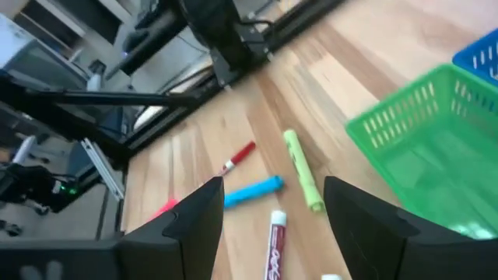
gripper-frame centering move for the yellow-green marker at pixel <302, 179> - right 5.2 cm, down 9.3 cm
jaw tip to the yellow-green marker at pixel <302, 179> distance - 20.2 cm
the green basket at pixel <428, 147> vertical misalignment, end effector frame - down 4.1 cm
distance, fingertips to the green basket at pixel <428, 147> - 23.0 cm
